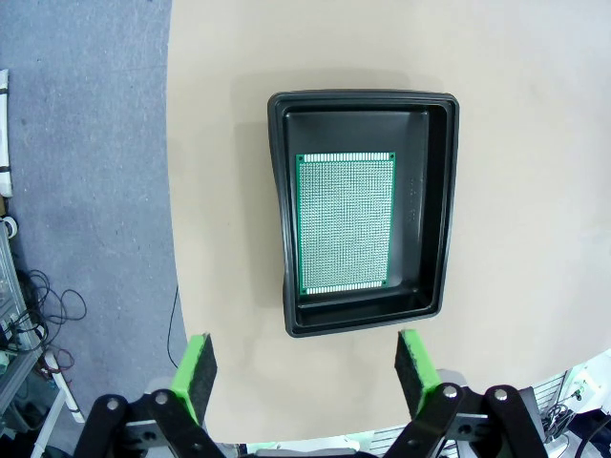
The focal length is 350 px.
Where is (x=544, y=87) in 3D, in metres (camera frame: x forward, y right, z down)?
(0.265, 0.241, -0.148)

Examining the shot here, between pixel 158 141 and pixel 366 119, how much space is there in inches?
37.88

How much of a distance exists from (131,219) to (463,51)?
113.4 centimetres

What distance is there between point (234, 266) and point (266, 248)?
0.031m

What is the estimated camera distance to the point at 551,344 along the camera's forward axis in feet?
1.304

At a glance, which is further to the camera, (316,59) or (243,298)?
(243,298)

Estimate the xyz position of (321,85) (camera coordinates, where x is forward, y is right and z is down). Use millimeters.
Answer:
(240, 12, -110)

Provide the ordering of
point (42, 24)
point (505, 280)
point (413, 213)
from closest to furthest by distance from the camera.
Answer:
point (413, 213) < point (505, 280) < point (42, 24)

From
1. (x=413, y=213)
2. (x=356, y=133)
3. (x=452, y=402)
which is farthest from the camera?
(x=413, y=213)

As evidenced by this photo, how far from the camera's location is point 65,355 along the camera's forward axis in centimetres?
124.9

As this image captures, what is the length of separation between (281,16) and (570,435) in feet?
4.689

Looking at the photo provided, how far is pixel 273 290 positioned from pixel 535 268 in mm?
298

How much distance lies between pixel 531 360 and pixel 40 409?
221.2cm

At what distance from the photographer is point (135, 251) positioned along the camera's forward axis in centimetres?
113.5

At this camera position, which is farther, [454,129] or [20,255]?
[20,255]

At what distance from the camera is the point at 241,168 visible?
25.3cm

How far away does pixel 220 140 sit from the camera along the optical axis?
9.57 inches

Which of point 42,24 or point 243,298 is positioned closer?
point 243,298

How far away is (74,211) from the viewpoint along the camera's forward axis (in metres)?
1.051

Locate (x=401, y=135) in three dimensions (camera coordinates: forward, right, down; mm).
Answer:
(254, 75, -76)

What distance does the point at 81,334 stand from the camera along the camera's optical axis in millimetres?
1222

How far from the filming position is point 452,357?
1.176 feet

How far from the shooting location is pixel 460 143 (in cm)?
27.2
